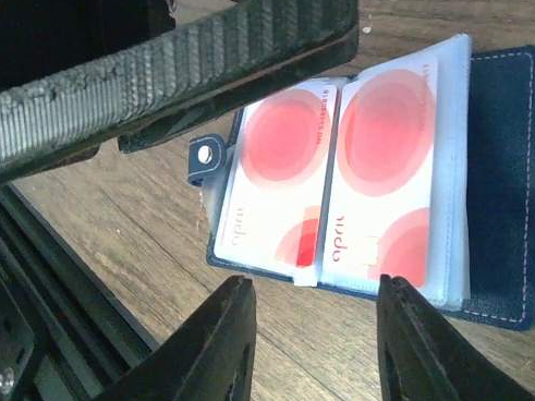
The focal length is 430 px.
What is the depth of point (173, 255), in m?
0.249
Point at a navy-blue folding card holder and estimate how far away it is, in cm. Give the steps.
Location: (506, 82)
Endpoints: (489, 324), (519, 48)
Span in the image = √((519 − 489)² + (324 − 48)²) = 278 px
Actual span ≈ 10.3 cm
Depth = focal length × actual span / span in the image = 430 × 10.3 / 278 = 15.9 cm
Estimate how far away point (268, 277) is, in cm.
20.2
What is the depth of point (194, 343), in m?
0.065
